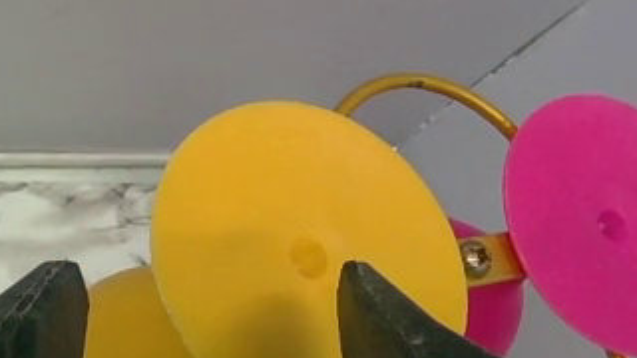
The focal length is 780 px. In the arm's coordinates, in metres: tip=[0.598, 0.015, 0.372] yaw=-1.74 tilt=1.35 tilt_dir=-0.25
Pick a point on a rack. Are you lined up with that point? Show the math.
Rack: at (421, 84)
Going straight down, the gripper lands at: (197, 289)
Offset right in the image ≈ 0.066 m
Offset up in the image ≈ 0.069 m
Image right, in the arm's axes = (cos(yaw), sin(yaw)) = (cos(-1.74), sin(-1.74)) = (-0.168, -0.986)
Image up, in the arm's axes = (-sin(yaw), cos(yaw)) = (0.986, -0.168)
Move = offset right × image right + offset up × image up = 0.066 × (-0.168, -0.986) + 0.069 × (0.986, -0.168) = (0.057, -0.077) m
Target = tip + move = (0.598, 0.015) + (0.057, -0.077) = (0.655, -0.062) m
Length of the move = √(0.057² + (-0.077)²) = 0.096 m
Lined up (within 0.02 m)? 0.096 ≥ 0.02, so no
